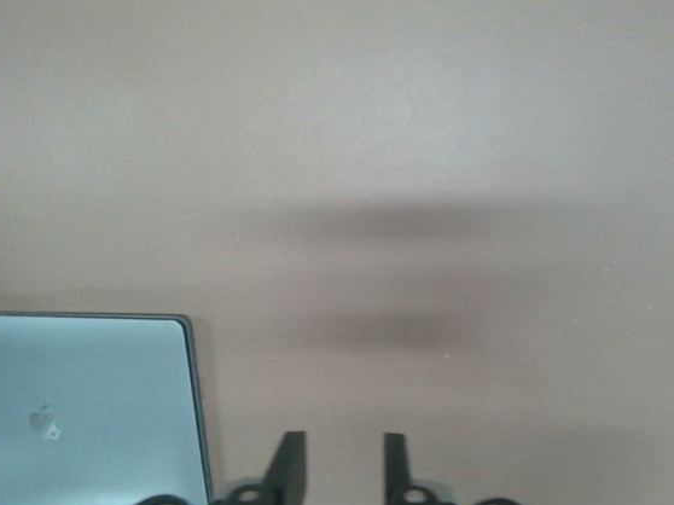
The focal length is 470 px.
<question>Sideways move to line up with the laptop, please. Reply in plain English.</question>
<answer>To line the gripper up with the laptop, it needs to move 25.3 cm to the left.</answer>
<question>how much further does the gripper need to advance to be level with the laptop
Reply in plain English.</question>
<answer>Only counting the approach direction, the laptop is forward of the fingertip plane by 27.0 cm.</answer>
